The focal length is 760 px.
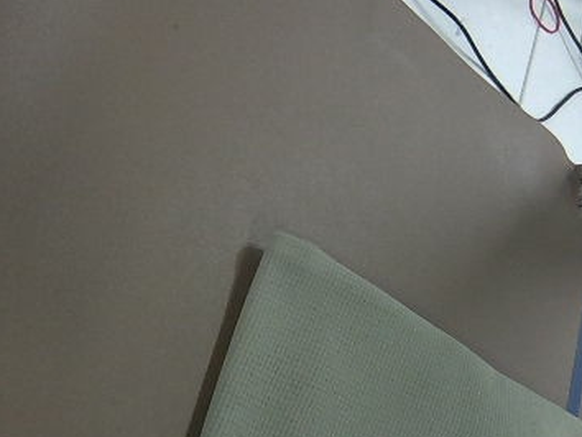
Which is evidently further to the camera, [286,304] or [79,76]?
[286,304]

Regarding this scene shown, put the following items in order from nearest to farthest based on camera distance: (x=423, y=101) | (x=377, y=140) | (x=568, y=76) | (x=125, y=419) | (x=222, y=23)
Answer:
(x=125, y=419)
(x=222, y=23)
(x=377, y=140)
(x=423, y=101)
(x=568, y=76)

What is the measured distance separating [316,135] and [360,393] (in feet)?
0.38

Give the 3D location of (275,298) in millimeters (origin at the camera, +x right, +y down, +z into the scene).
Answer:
(-6, 32, 305)

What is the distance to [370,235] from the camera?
34.8cm

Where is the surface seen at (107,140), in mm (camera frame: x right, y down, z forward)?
(-68, -29, 282)

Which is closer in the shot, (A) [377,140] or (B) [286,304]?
(B) [286,304]

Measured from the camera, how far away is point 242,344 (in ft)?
0.95

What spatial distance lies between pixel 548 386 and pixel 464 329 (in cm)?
6.4

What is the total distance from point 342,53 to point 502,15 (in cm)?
35.2

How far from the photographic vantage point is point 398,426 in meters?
0.32

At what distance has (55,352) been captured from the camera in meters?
0.25

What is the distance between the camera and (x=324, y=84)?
1.180ft

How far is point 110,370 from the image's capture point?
25.6cm

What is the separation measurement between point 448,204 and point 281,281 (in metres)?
0.12

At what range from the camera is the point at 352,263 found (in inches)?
13.25

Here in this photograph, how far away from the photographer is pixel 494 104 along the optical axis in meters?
0.43

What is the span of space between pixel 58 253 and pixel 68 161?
3.5cm

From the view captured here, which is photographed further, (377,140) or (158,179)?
(377,140)

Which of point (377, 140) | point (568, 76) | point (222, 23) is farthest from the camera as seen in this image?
point (568, 76)

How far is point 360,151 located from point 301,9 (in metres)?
0.07

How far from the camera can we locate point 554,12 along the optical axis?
0.73 metres

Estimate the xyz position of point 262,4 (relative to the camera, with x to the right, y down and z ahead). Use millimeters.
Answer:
(-13, -97, 351)
